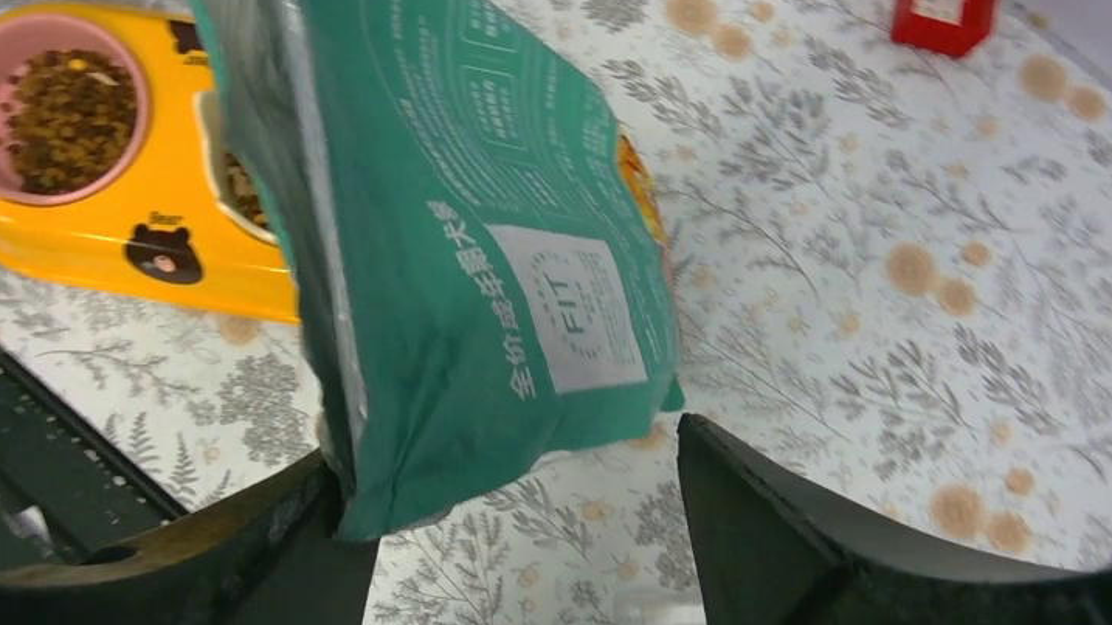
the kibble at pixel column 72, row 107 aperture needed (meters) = 0.089
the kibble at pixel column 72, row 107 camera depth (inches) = 17.7
